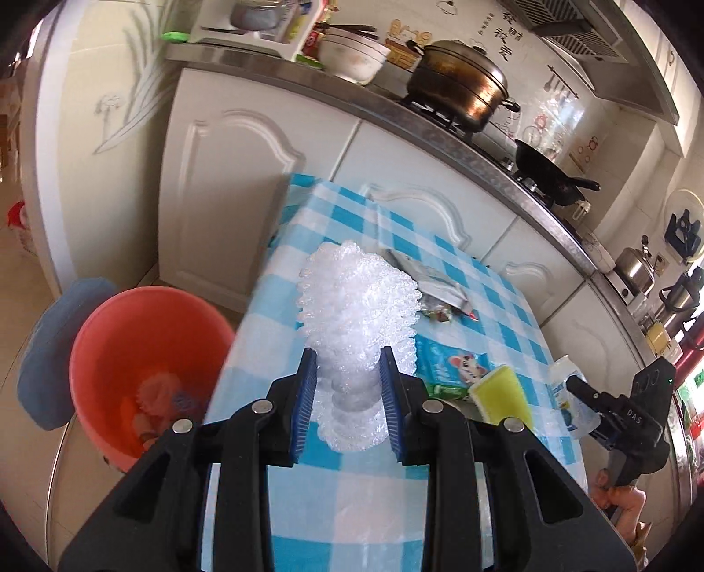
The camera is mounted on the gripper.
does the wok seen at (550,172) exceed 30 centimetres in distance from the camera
Yes.
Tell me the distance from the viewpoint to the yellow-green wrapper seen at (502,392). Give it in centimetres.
24.0
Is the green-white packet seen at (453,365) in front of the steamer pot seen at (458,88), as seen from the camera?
Yes.
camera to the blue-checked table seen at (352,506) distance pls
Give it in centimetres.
14.0
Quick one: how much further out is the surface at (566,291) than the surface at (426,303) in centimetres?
33.4
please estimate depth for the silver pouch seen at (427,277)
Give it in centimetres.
30.2
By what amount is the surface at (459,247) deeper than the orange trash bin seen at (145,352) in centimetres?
28.4
